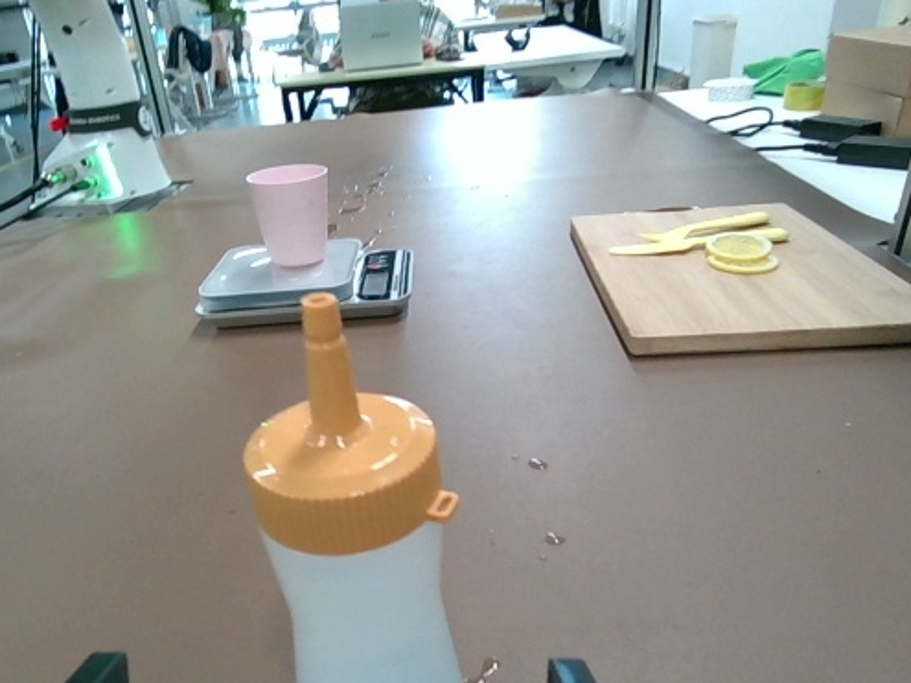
**Jaw opening for the pink cup at pixel column 289, row 194? Tell me briefly.**
65 millimetres, roughly.

**which is deeper the bottle at pixel column 343, row 466 or the pink cup at pixel column 289, row 194
Tell me briefly.**
Probably the pink cup.

**Quick check: how far is the bottle at pixel column 343, row 466 from the pink cup at pixel column 289, row 194? Tell me briefly.**
514 millimetres

